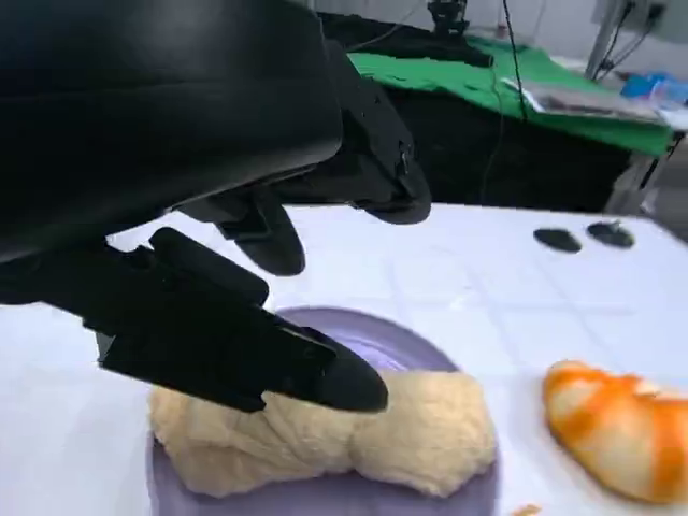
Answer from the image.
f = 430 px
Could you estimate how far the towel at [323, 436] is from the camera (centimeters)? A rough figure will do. 21 cm or so.
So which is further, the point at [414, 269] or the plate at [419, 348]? The point at [414, 269] is the farther one.
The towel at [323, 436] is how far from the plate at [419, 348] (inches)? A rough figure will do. My estimate is 5 in.
